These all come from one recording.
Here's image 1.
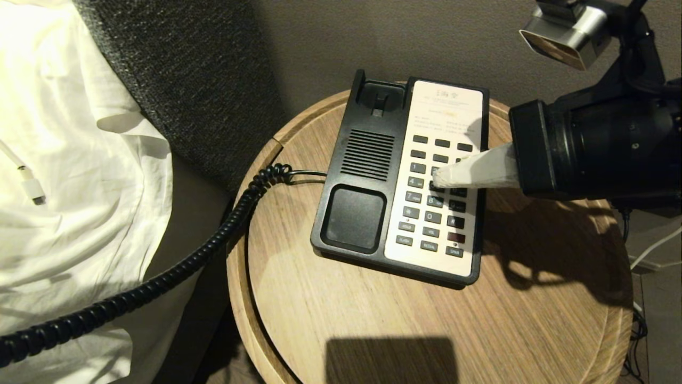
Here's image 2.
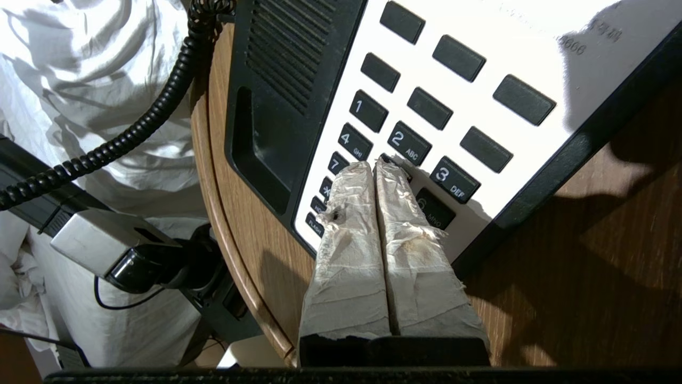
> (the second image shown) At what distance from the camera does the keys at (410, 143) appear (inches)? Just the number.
4.6
